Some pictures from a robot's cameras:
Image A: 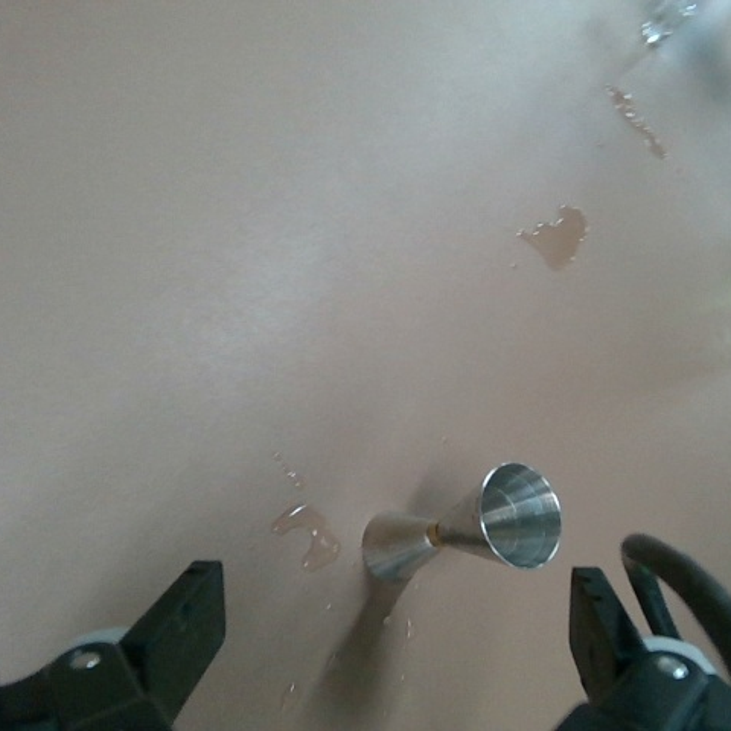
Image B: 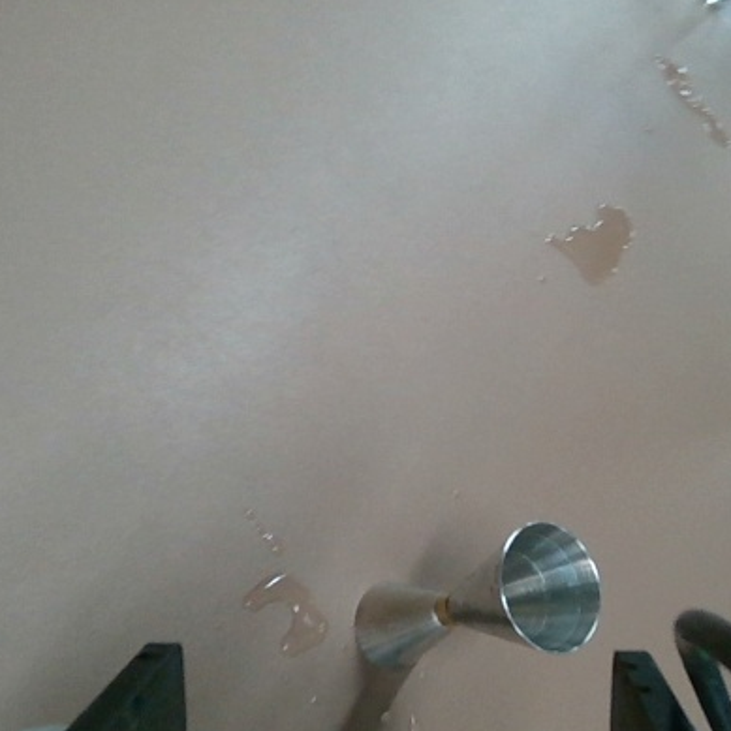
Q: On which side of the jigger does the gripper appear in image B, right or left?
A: Left
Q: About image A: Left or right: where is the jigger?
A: Right
